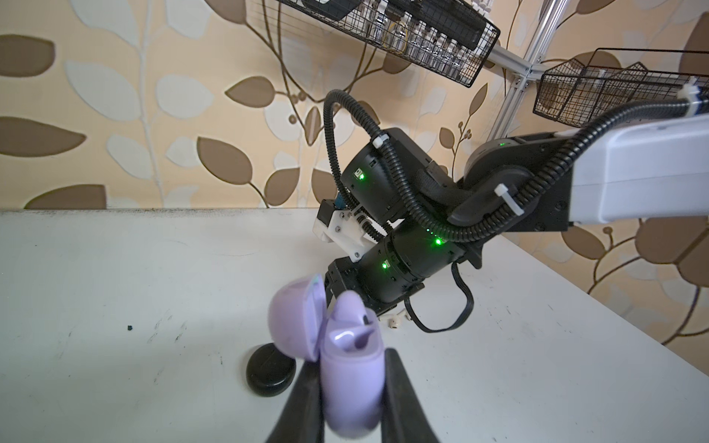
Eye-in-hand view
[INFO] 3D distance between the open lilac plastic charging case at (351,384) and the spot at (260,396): 23.2 cm
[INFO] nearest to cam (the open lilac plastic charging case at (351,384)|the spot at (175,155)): The open lilac plastic charging case at (351,384)
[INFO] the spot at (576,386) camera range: 34.9 cm
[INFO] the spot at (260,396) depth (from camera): 24.6 cm
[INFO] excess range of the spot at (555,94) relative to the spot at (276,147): 11.6 cm
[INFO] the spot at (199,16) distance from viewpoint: 38.0 cm
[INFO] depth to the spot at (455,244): 20.5 cm
